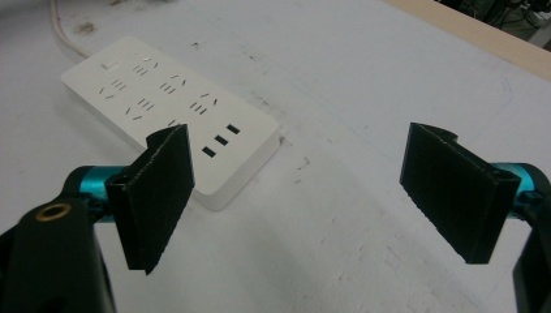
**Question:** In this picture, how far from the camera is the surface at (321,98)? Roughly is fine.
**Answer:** 29 cm

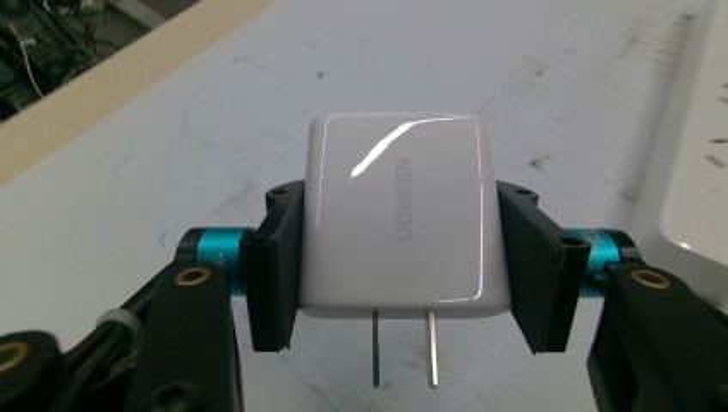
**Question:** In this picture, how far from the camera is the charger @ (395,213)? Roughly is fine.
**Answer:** 9 cm

